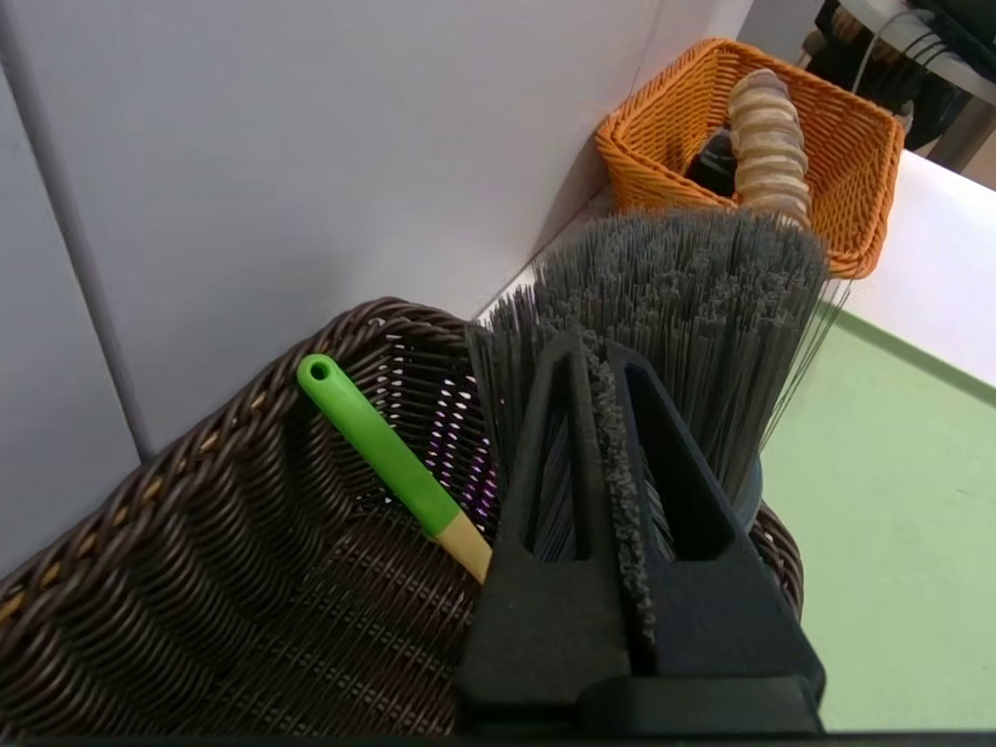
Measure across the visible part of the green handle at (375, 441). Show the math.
Actual span ≈ 7.7 cm
Edges: (304, 359), (447, 524)
Apparent span = √((447 − 304)² + (524 − 359)²) = 218 px
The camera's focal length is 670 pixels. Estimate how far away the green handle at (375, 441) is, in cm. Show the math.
Depth = focal length × actual span ÷ apparent span = 670 × 7.7 ÷ 218 = 23.7 cm
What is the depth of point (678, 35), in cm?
51.5
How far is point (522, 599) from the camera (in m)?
0.073
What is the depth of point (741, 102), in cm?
50.4
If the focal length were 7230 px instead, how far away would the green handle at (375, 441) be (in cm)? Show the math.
Depth = focal length × actual span ÷ apparent span = 7230 × 7.7 ÷ 218 = 255.4 cm
